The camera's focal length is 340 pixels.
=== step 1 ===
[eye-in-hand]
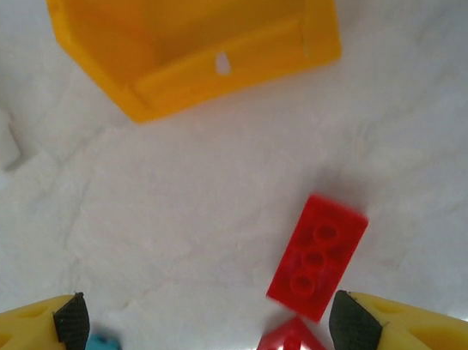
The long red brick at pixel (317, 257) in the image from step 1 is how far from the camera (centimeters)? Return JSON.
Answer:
{"estimate_cm": 18.0}
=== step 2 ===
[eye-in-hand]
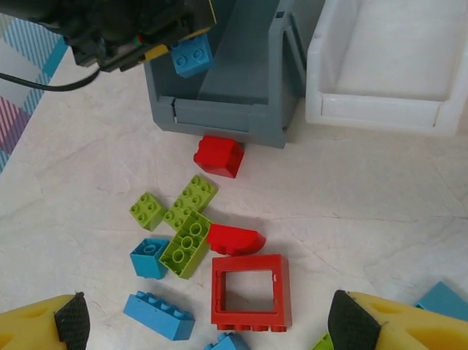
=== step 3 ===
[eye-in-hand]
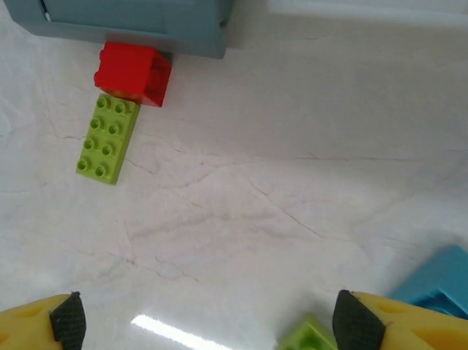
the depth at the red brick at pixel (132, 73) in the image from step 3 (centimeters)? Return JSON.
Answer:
{"estimate_cm": 22.3}
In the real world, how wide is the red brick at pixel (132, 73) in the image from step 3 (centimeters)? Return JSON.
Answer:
{"estimate_cm": 4.9}
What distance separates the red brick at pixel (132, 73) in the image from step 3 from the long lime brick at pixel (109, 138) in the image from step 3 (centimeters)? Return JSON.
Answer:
{"estimate_cm": 5.3}
